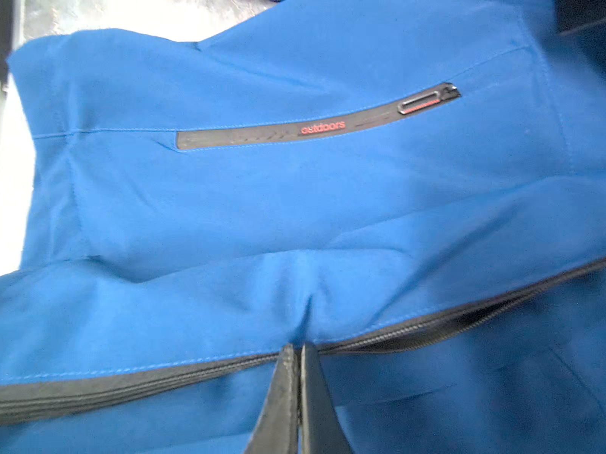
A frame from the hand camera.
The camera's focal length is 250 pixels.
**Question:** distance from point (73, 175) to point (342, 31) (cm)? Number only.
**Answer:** 18.2

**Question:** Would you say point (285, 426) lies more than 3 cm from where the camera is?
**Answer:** yes

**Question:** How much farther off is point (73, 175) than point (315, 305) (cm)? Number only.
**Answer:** 3.6

